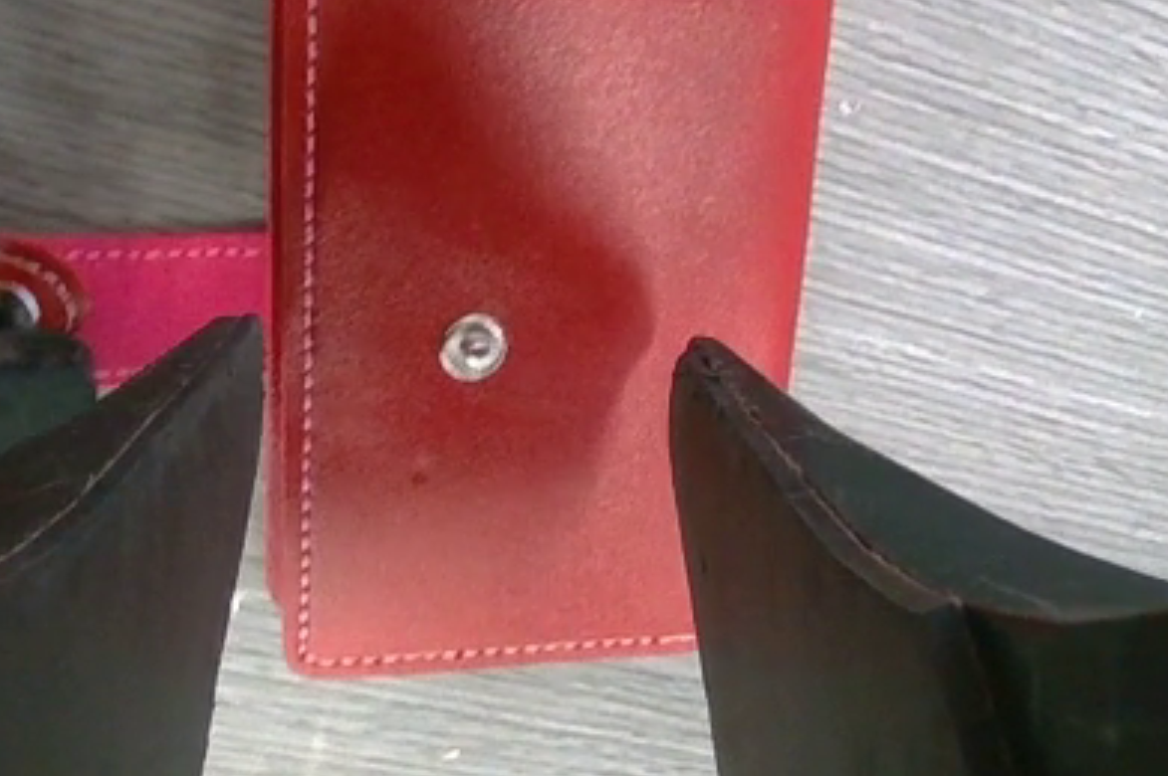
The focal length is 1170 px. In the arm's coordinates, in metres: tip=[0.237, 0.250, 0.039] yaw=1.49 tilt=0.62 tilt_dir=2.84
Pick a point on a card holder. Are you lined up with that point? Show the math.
Card holder: at (548, 144)
Going straight down, the gripper lands at: (453, 341)
Error right in the picture: about 0.013 m
Error up in the picture: about 0.027 m
Picture right, in the arm's axes = (cos(yaw), sin(yaw)) = (cos(1.49), sin(1.49)) = (0.081, 0.997)
Picture up, in the arm's axes = (-sin(yaw), cos(yaw)) = (-0.997, 0.081)
Move = error right * picture right + error up * picture up = 0.013 * (0.081, 0.997) + 0.027 * (-0.997, 0.081) = (-0.026, 0.015) m
Goal = tip + move = (0.237, 0.250) + (-0.026, 0.015) = (0.211, 0.265) m
Distance to move = sqrt((-0.026)^2 + 0.015^2) = 0.030 m
Lined up (within 0.02 m)? 0.030 >= 0.02, so no
